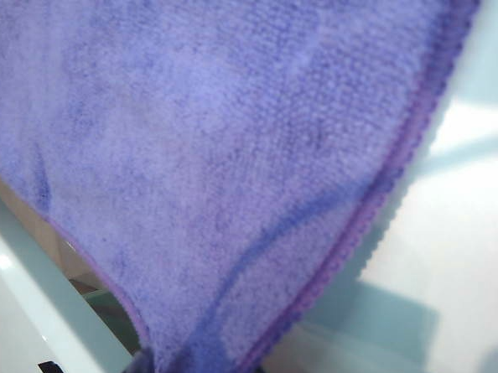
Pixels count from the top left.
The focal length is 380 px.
[request] Q: how far are the fingertips from the cloth at (211, 147)? Report lengths in centimeters. No need to be exact.
[reply] ~5cm
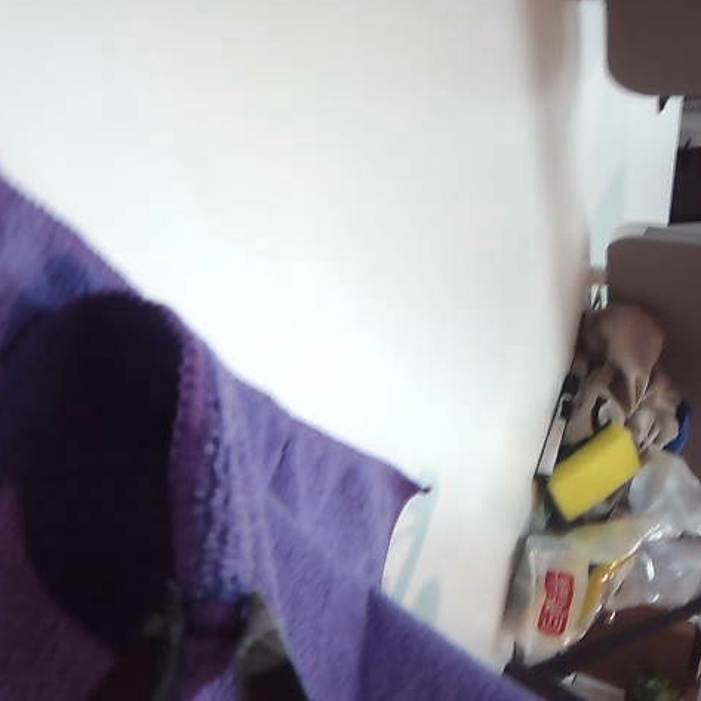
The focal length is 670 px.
[request] Q: how far are the fingertips from the cloth at (46, 463)? Report lengths in centimeters. No need to be exact.
[reply] ~6cm
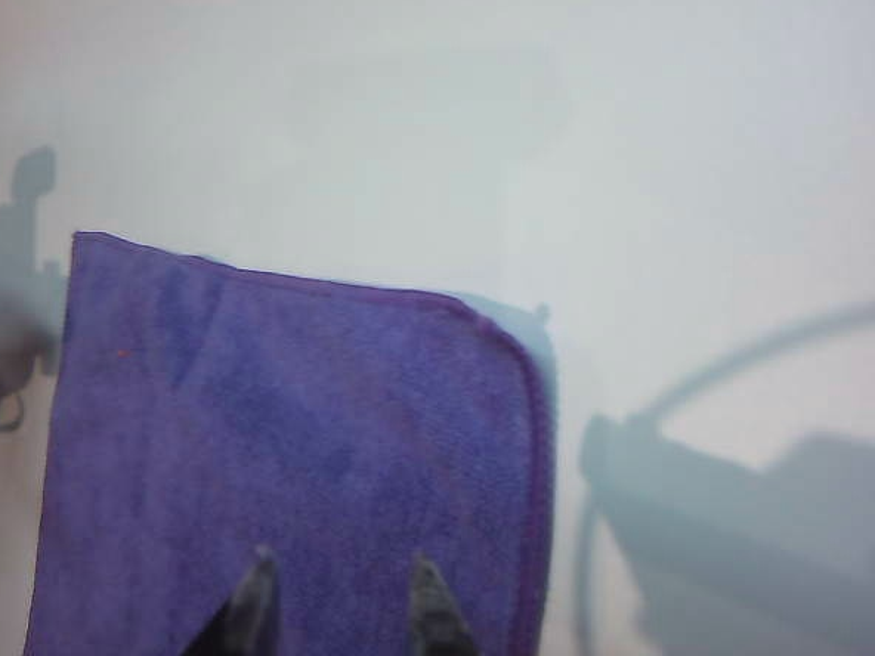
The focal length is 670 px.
[request] Q: how far are the fingertips from the cloth at (351, 427)? Report lengths in centimeters. No need to be exact.
[reply] ~10cm
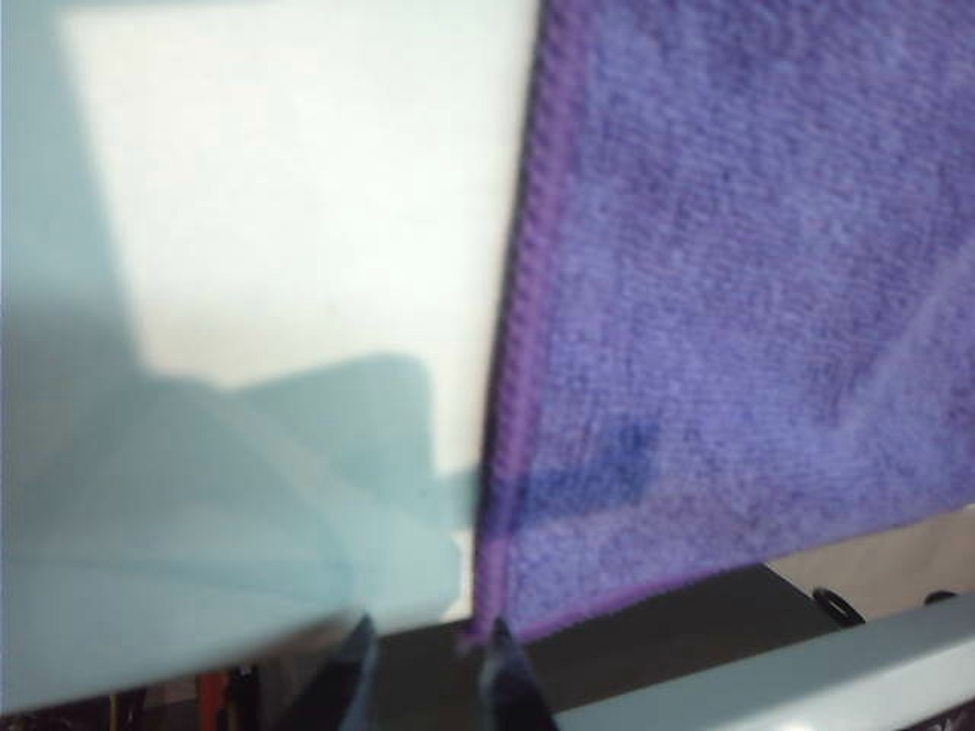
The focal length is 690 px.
[request] Q: how far are the fingertips from the cloth at (736, 384)? Report lengths in centimeters. No need to be exact.
[reply] ~7cm
